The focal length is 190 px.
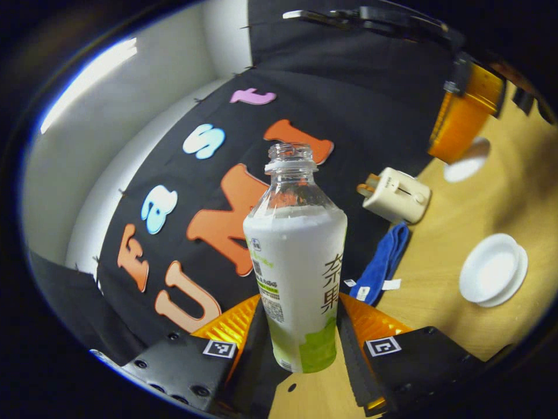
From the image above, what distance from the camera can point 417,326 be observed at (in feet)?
0.61

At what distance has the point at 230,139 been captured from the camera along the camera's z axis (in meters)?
0.81

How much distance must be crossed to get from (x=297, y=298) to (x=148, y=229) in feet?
3.09

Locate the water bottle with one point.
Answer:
(297, 273)

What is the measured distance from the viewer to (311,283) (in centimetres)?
8.6

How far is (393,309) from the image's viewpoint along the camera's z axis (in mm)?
299

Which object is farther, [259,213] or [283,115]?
[283,115]

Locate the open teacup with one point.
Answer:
(492, 269)

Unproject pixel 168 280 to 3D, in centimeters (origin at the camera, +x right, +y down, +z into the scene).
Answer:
(-46.6, 32.6, 62.0)

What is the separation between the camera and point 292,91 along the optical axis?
2.747 feet

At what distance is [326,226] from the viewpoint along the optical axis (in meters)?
0.08

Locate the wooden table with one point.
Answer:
(531, 221)

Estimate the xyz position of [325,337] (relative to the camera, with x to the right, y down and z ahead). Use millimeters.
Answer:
(29, 101, 97)

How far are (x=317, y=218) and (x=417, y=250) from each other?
465mm

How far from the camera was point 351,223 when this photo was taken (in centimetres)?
63.1

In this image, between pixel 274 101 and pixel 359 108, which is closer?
pixel 359 108

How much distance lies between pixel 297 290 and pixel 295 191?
0.190ft

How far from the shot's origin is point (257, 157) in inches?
29.21

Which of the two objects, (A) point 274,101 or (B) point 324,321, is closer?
(B) point 324,321

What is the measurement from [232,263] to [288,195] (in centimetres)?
58.7
